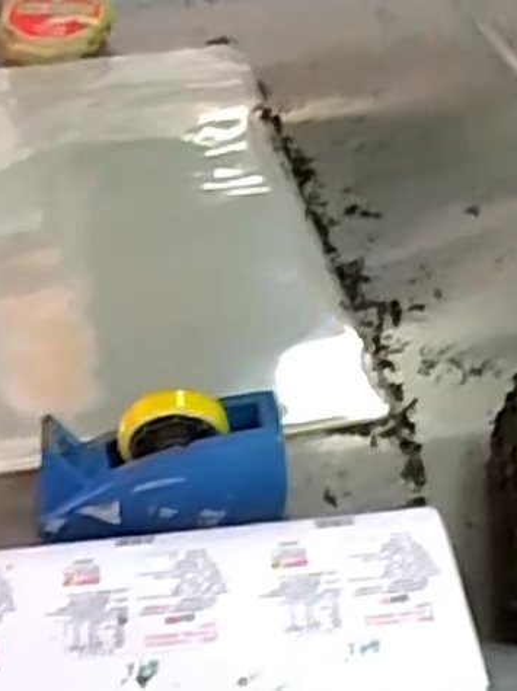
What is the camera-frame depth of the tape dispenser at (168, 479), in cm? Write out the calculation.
Edges: (35, 485), (286, 456)
True size across the view ≈ 20.9 cm
Apparent size = √((286 - 35)² + (485 - 456)²) = 253 px
Focal length ≈ 1040 px
Depth = focal length · true size / apparent size = 1040 · 20.9 / 253 = 85.9 cm
